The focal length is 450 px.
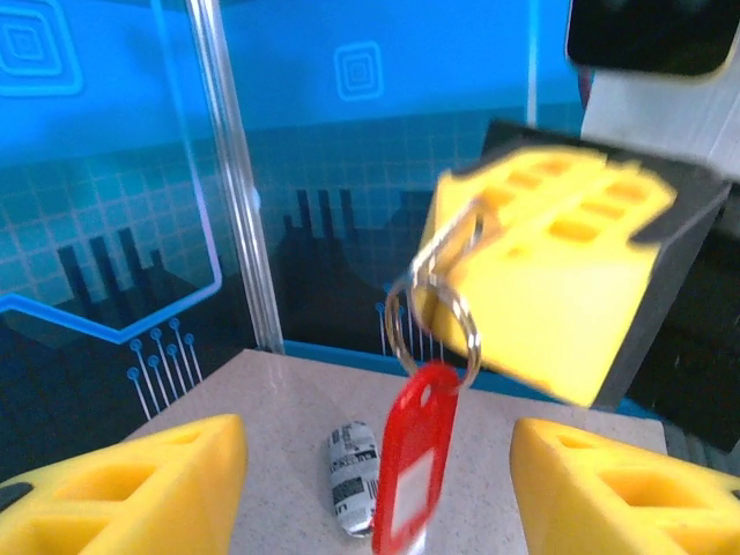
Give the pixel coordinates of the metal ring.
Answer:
(466, 324)

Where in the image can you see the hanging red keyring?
(411, 463)

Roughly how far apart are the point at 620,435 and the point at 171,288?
685 mm

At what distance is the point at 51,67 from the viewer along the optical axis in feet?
1.79

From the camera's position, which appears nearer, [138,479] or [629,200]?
[138,479]

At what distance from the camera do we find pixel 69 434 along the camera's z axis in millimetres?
592

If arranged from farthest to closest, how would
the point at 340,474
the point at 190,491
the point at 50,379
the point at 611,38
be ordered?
the point at 50,379 → the point at 340,474 → the point at 611,38 → the point at 190,491

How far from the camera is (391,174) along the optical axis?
2.282ft

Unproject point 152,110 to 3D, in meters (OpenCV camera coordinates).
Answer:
(-0.327, -0.250, 0.670)

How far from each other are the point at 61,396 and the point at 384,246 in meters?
0.50

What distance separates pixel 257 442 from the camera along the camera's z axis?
62.7 cm

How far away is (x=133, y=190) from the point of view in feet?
2.15

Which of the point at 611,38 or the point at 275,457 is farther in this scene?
the point at 275,457

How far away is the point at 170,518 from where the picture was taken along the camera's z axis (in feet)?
0.21

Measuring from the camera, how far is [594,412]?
615 millimetres

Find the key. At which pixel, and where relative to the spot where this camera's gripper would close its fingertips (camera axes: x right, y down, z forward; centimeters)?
(353, 476), offset (-2.0, 18.9, 40.8)

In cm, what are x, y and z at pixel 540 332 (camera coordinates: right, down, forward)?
(3.1, 1.0, 8.1)

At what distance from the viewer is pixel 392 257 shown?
748mm

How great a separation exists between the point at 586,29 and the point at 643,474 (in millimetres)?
112

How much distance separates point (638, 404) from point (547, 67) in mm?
535
